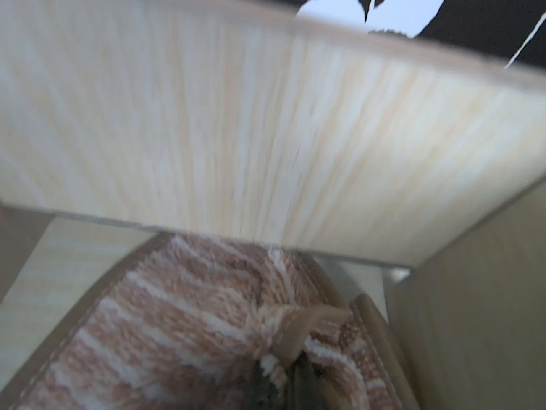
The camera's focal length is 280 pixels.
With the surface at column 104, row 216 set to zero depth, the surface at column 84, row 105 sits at -3.7 centimeters.
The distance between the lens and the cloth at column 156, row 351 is 9.4 centimeters.
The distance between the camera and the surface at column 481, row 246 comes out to 9.4 centimeters.
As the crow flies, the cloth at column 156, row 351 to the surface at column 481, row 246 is 11.4 centimeters.
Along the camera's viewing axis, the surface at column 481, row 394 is 8.8 centimeters out.
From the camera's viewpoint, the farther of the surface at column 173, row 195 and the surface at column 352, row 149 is the surface at column 173, row 195.
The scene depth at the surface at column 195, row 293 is 10.8 centimeters.
